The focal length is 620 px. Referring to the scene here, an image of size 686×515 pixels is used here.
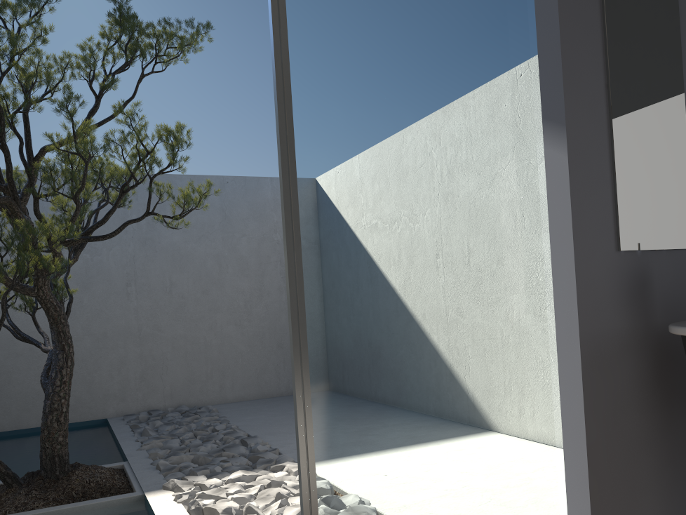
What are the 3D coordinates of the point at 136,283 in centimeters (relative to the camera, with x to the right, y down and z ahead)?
(-236, 30, 708)

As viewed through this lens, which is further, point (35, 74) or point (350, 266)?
point (35, 74)

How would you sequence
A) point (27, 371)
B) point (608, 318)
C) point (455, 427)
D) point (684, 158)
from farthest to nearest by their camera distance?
1. point (27, 371)
2. point (684, 158)
3. point (608, 318)
4. point (455, 427)

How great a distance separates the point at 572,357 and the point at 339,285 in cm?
80

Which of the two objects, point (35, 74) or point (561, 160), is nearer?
point (561, 160)

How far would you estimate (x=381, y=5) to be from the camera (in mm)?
1846

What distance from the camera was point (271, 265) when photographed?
7.78 m

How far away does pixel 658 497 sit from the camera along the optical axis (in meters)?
1.99

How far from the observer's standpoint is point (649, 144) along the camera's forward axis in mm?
2085

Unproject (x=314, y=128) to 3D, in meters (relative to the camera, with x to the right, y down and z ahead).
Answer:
(-0.08, -0.35, 1.72)

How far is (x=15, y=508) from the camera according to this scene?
11.9ft

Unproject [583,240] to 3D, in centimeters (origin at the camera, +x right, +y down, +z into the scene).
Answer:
(75, -5, 194)

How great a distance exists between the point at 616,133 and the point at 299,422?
53.5 inches

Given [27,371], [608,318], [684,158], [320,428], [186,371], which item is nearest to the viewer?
[320,428]

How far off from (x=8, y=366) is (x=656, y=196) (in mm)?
6470

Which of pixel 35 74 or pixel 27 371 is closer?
pixel 35 74

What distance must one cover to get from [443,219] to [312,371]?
23.9 inches

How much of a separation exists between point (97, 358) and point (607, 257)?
6.13m

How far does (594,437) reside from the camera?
1.89 m

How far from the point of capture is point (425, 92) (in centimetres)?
188

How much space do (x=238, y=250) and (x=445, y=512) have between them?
6.11 meters

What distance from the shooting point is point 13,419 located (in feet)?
21.1

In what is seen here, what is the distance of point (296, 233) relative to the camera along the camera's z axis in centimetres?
166
